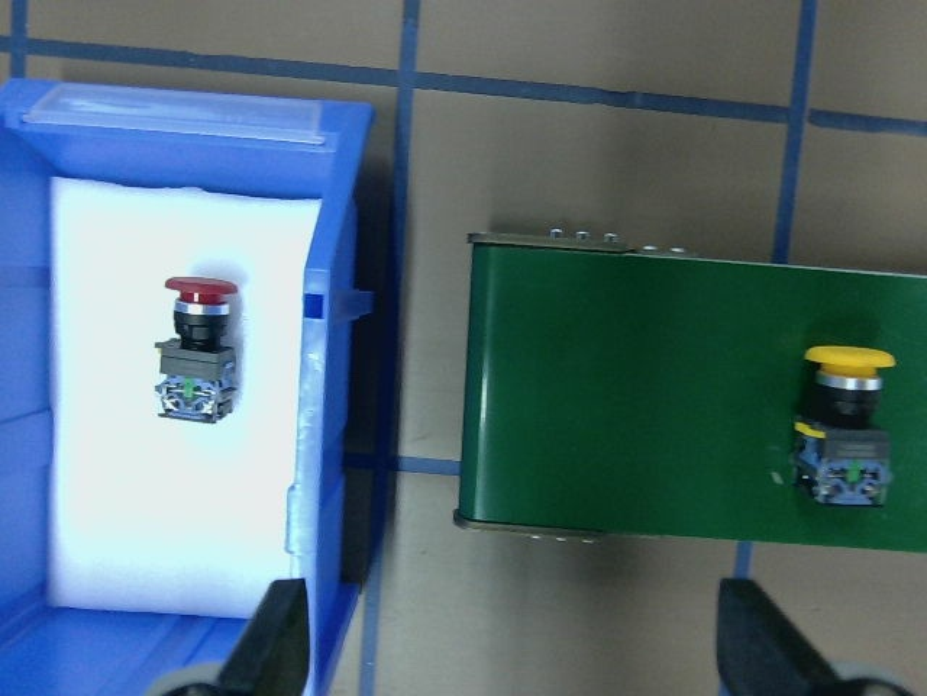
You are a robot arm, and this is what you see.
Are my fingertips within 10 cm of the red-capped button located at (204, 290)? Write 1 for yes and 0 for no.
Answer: 0
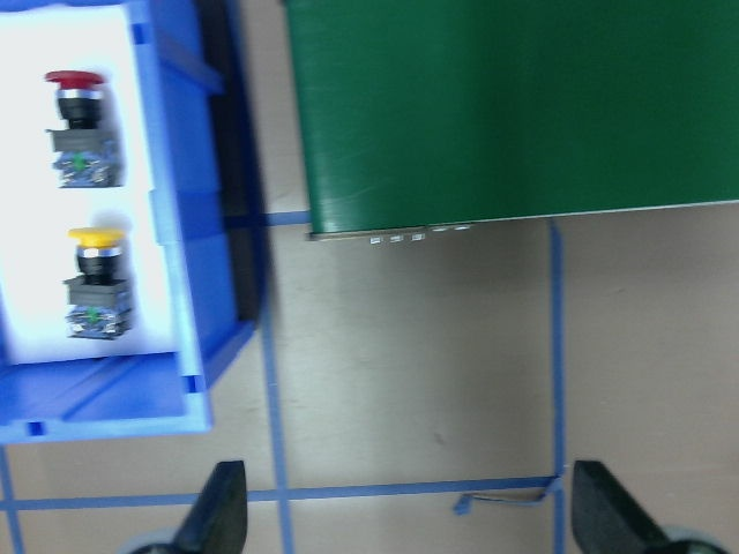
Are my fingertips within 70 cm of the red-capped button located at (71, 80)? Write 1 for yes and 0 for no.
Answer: 1
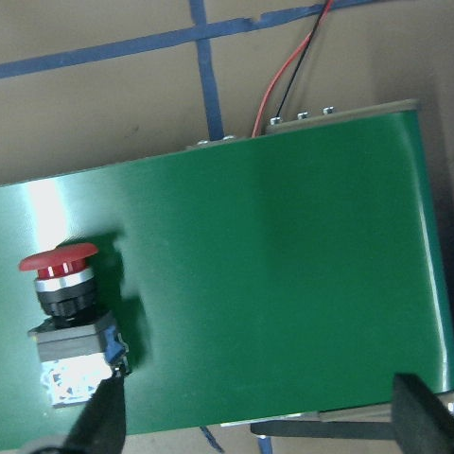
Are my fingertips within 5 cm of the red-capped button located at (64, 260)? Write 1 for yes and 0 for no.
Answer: 0
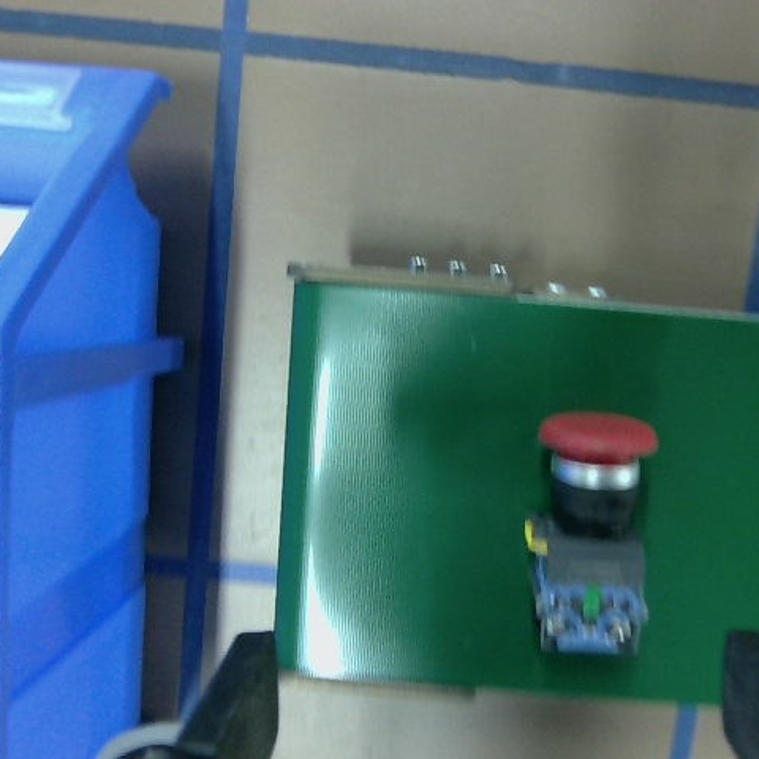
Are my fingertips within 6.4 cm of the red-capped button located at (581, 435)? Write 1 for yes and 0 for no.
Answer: 0
